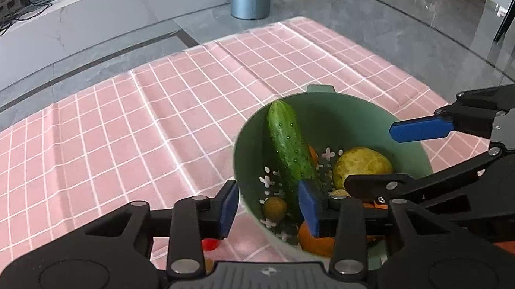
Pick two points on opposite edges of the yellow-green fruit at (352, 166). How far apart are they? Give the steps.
Physical size ≈ 6.0 cm
Endpoints: (332, 173), (385, 156)
Apparent size = sqrt((385 - 332)^2 + (173 - 156)^2) = 56 px
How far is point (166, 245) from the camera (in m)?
0.260
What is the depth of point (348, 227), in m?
0.083
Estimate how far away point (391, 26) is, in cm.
168.3
